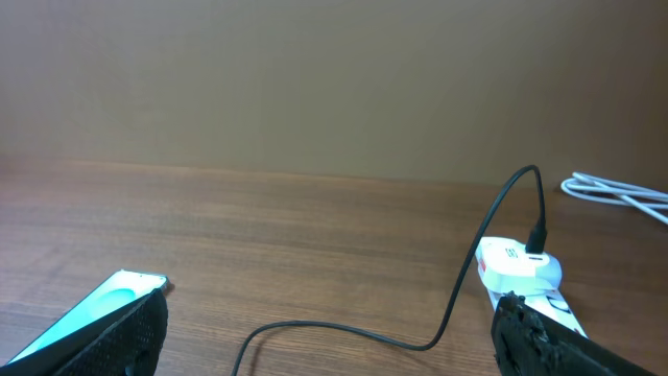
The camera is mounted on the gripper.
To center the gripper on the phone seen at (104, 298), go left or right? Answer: left
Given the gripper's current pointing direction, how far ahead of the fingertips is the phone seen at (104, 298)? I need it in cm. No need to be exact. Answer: roughly 19 centimetres
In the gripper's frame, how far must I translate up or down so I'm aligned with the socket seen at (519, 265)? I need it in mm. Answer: 132 millimetres down
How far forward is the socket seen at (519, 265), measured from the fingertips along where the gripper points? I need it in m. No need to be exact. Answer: roughly 0.19 metres
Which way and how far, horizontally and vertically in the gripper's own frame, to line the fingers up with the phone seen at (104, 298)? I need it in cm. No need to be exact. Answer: 23 centimetres left, 18 centimetres down
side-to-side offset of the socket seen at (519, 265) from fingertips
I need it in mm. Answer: 180 millimetres right
